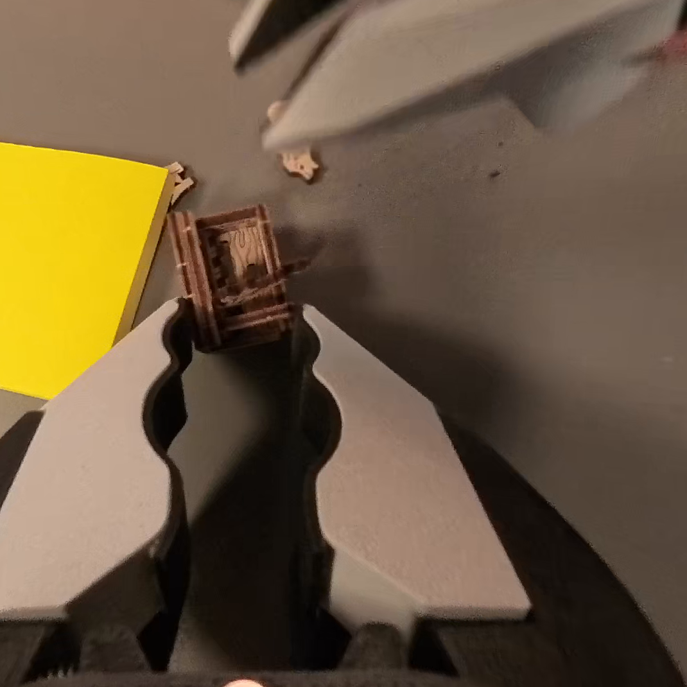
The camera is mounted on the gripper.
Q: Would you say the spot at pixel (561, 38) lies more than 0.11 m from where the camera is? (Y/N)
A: N
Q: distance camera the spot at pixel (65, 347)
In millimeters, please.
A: 135
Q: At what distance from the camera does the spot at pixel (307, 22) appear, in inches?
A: 4.3
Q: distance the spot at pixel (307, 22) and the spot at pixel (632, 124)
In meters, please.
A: 0.128
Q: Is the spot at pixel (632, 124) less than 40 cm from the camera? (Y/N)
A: Y
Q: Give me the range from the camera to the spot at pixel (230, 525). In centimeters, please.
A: 13.4
